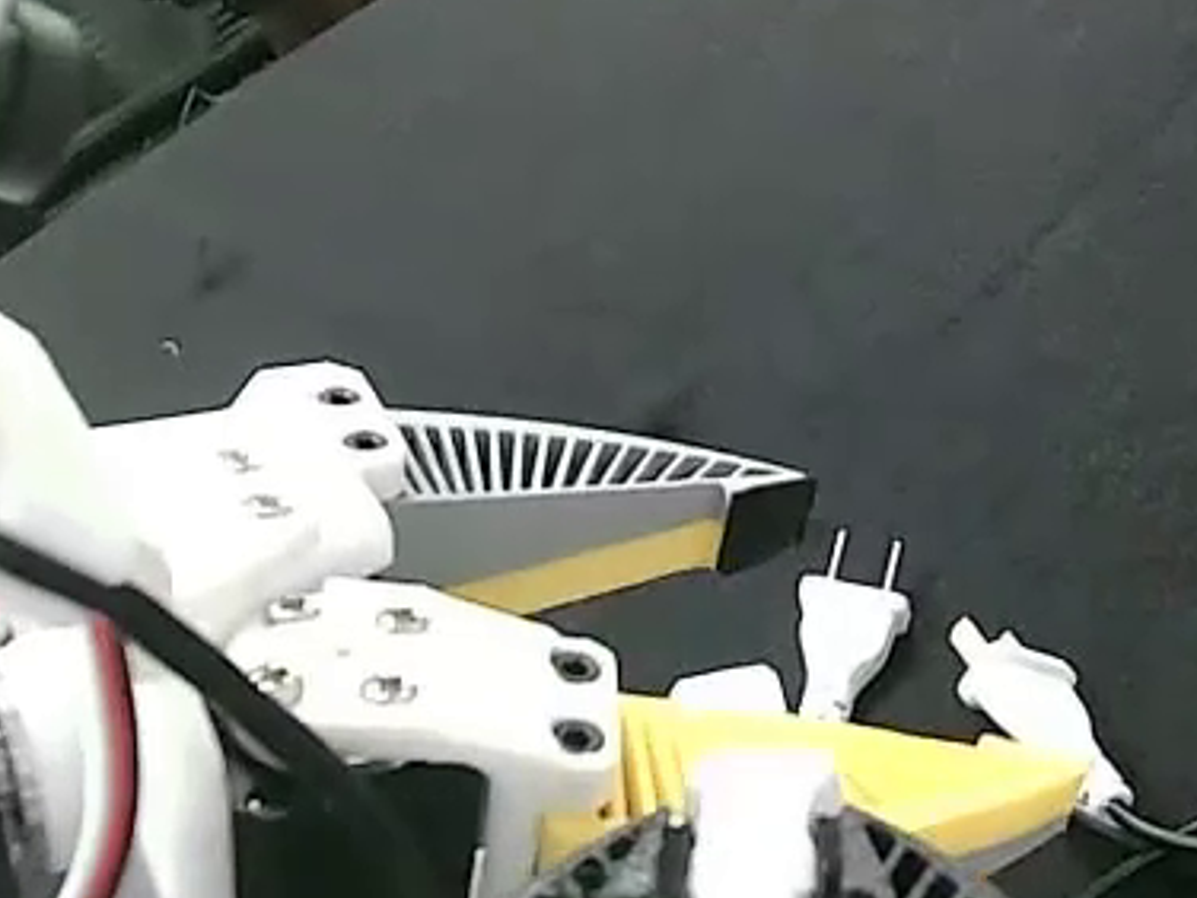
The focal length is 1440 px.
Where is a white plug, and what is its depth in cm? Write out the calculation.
Position in the image: (851, 622)
Edge pixels: (800, 625), (908, 625)
Size in the image = 908 − 800 = 108 px
Real size ≈ 2.3 cm
Depth = focal length × real size ÷ size in the image = 1440 × 2.3 ÷ 108 = 30.7 cm
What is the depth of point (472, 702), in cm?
14.1
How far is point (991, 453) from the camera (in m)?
0.319
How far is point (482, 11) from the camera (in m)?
0.521
